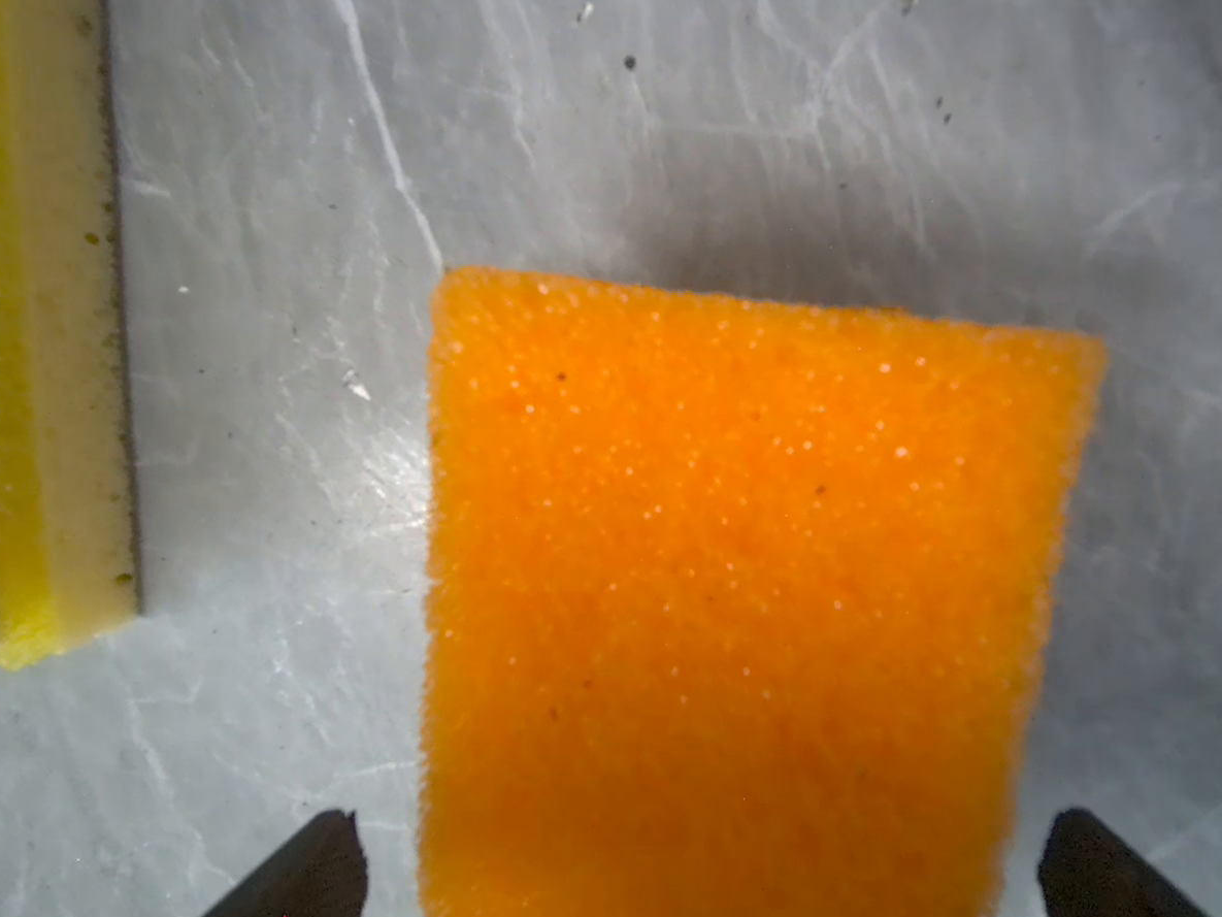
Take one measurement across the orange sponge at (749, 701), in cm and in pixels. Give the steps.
Physical size ≈ 6.8 cm
Opposite edges: (427, 677), (1023, 723)
Size in the image = √((1023 − 427)² + (723 − 677)²) = 598 px
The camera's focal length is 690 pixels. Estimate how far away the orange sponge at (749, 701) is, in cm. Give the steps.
Distance from the camera = focal length × physical size / size in the image = 690 × 6.8 / 598 = 7.8 cm
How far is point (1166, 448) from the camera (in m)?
0.109
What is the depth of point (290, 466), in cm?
12.7
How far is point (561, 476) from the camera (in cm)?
7.7
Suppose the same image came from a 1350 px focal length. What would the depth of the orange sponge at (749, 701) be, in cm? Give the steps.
Distance from the camera = focal length × physical size / size in the image = 1350 × 6.8 / 598 = 15.4 cm
